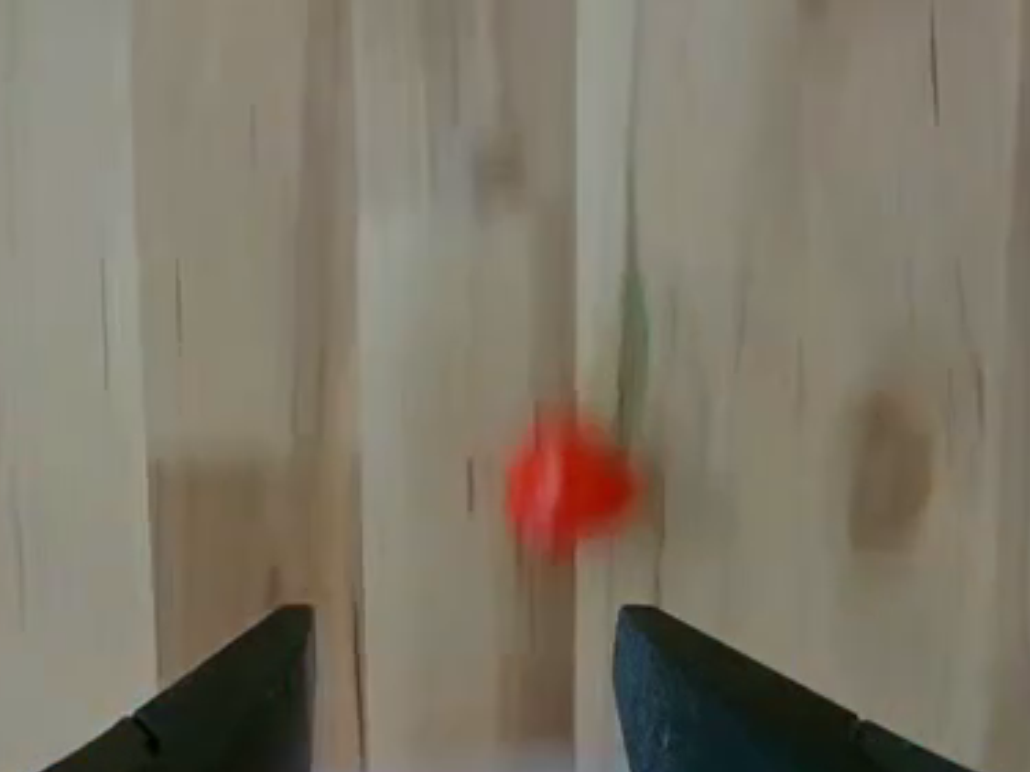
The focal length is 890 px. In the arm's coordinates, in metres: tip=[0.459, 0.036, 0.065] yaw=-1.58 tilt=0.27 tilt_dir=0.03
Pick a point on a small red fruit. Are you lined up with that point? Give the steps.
Small red fruit: pixel (569, 476)
Spot straight below the gripper: (458, 565)
Gap right in the image: about 0.022 m
Gap up in the image: about 0.018 m
Image right, in the arm's axes = (cos(yaw), sin(yaw)) = (cos(-1.58), sin(-1.58)) = (-0.009, -1.000)
Image up, in the arm's axes = (-sin(yaw), cos(yaw)) = (1.000, -0.009)
Move = gap right * image right + gap up * image up = 0.022 * (-0.009, -1.000) + 0.018 * (1.000, -0.009) = (0.018, -0.022) m
Goal = tip + move = (0.459, 0.036) + (0.018, -0.022) = (0.477, 0.014) m
Length of the move = sqrt(0.018^2 + (-0.022)^2) = 0.028 m
Lined up (within 0.02 m)? 0.028 >= 0.02, so no
